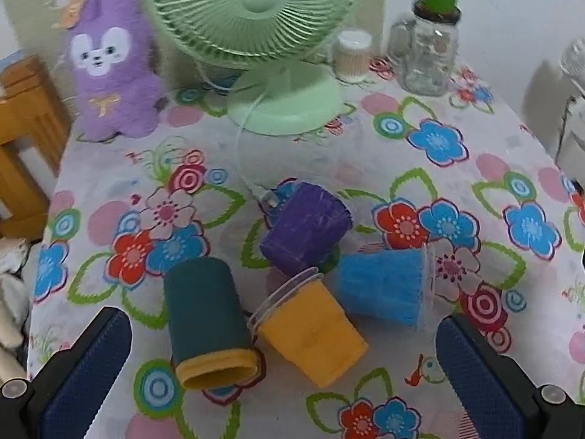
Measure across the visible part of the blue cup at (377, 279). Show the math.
Real span ≈ 5.7 cm
Edge pixels: (377, 251), (377, 318)
Span in pixels = 318 - 251 = 67 px
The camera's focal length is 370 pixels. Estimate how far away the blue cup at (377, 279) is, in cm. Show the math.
Depth = focal length * real span / span in pixels = 370 * 5.7 / 67 = 31.5 cm
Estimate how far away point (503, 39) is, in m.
0.634
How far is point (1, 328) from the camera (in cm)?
43.4
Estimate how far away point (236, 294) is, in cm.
32.0
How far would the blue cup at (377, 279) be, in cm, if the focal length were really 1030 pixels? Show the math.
Depth = focal length * real span / span in pixels = 1030 * 5.7 / 67 = 87.6 cm
